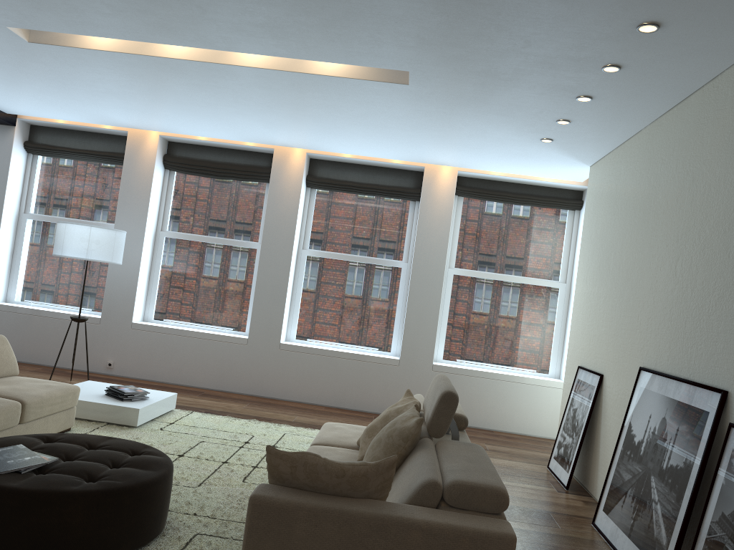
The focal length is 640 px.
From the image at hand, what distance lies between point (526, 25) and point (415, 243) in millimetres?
4176

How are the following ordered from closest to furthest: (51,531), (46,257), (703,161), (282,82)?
(51,531)
(703,161)
(282,82)
(46,257)

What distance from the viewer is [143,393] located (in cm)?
567

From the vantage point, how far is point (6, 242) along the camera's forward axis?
8.04m

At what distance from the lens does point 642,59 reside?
379cm

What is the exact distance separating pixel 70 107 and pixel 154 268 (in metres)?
2.15

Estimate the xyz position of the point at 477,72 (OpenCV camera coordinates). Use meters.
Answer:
(0.76, -1.39, 4.36)

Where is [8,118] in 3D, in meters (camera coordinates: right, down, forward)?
(-4.39, -1.92, 7.79)

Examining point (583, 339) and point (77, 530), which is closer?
point (77, 530)

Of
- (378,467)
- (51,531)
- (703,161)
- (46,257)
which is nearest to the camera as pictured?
(378,467)

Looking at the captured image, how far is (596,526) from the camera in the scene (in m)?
4.35

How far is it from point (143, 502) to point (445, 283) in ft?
17.6

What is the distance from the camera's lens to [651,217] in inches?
184

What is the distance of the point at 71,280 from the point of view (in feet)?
26.8

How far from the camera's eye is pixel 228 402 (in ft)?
23.0

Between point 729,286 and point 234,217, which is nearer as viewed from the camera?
point 729,286

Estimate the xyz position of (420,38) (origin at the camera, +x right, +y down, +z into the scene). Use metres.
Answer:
(0.33, -1.46, 3.92)

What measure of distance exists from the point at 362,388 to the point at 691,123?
4.66 m

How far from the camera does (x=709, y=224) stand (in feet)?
12.3

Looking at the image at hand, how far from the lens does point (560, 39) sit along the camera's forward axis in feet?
12.0

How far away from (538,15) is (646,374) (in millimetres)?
2465

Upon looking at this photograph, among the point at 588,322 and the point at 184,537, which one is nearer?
the point at 184,537

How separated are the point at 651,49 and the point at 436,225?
4.08m
